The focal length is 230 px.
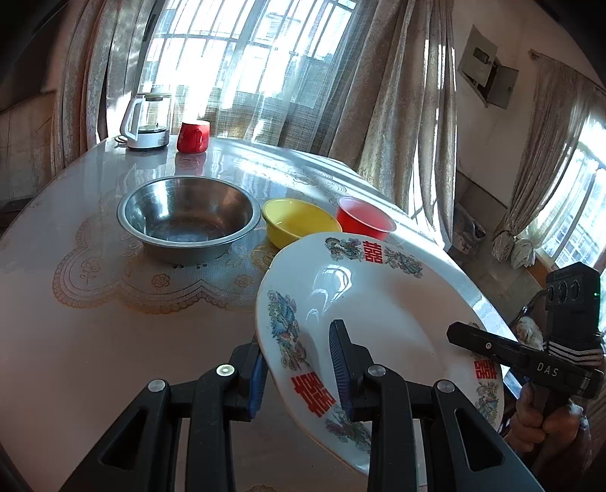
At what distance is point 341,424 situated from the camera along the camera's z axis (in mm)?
84

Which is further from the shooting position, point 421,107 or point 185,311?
point 421,107

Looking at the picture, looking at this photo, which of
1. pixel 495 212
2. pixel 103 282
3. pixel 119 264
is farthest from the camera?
pixel 495 212

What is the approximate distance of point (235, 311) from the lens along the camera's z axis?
0.712 ft

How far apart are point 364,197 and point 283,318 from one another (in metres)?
0.596

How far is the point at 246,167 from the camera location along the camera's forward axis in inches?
21.19

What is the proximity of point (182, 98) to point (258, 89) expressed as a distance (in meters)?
0.352

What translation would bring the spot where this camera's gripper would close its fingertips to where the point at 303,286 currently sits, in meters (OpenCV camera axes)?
(0.002, -0.021, 0.019)

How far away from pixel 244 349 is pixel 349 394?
48 mm

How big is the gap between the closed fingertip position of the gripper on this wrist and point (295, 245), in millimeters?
58

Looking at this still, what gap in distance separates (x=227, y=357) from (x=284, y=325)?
3.83 inches

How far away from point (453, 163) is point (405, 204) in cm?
48.7

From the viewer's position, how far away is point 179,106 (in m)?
0.756

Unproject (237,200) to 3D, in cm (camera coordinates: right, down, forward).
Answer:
(-8.7, -8.8, 30.1)

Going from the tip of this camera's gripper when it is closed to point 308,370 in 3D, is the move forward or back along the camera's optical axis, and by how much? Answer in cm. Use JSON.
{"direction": "back", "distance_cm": 2.8}

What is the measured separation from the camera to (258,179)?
1.611 feet

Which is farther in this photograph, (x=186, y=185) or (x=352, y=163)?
(x=352, y=163)

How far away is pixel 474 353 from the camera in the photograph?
144mm

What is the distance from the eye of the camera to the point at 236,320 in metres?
0.210

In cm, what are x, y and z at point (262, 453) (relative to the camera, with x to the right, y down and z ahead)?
(-2.8, 13.6, 12.5)

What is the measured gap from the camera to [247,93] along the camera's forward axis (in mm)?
834

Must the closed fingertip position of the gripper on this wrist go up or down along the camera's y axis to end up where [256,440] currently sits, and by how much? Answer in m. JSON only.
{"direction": "down", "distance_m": 0.093}

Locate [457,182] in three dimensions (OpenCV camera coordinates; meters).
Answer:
(1.490, -0.788, 1.754)

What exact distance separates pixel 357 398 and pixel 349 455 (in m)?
0.029

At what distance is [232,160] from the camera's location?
0.551 meters

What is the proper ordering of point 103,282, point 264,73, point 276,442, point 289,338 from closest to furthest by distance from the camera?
point 289,338 → point 276,442 → point 103,282 → point 264,73

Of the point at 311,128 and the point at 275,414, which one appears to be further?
the point at 311,128
